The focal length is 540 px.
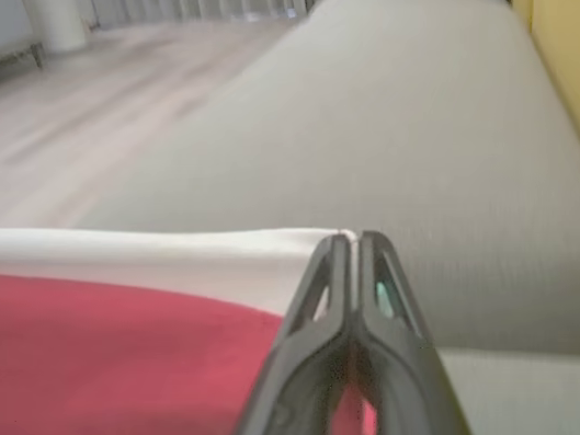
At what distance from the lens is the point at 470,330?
1.392 feet

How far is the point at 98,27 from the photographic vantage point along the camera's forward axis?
3.982 meters

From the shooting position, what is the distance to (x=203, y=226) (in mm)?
509

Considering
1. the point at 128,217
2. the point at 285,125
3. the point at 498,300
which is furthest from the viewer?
the point at 285,125

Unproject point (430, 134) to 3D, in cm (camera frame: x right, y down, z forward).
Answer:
(15.5, -9.2, 58.3)

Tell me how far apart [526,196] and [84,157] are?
153.0cm

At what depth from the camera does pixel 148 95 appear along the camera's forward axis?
2.261 metres

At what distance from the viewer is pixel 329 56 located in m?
0.922

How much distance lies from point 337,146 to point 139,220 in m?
0.214

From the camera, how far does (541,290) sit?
41.3 cm

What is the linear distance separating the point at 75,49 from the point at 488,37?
2.905m

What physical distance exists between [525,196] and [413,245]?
121 millimetres

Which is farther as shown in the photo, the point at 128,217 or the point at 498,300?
the point at 128,217

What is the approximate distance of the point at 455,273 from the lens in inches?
16.76

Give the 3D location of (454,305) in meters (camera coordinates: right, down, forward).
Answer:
(0.133, 0.071, 0.426)

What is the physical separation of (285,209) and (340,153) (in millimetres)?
100

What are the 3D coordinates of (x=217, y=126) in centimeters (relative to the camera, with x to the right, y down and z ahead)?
(-9.0, -11.5, 69.3)

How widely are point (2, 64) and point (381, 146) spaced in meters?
3.231

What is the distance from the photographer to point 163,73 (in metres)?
2.539

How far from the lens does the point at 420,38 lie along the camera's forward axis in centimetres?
96.7

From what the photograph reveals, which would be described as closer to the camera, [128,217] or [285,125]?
[128,217]

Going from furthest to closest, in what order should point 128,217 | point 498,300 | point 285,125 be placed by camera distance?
1. point 285,125
2. point 128,217
3. point 498,300
